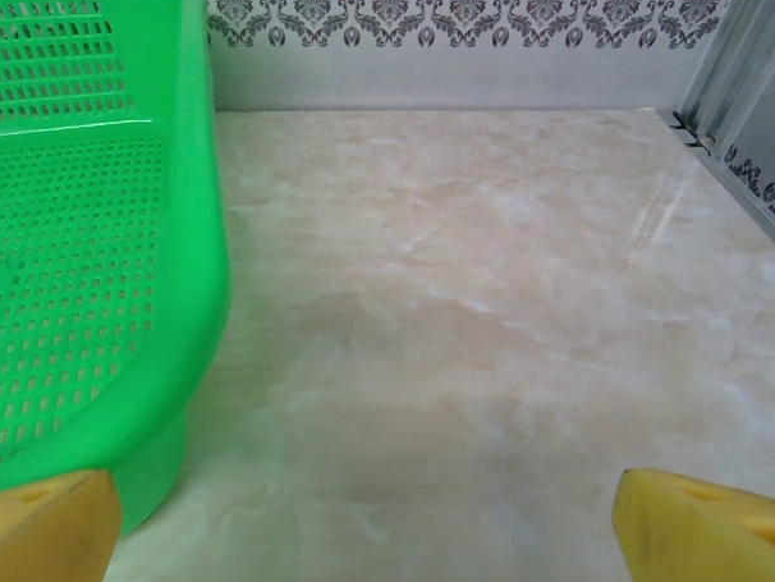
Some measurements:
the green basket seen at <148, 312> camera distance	9.5 inches
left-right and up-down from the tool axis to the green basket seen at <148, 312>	4.1 inches left; 1.4 inches down
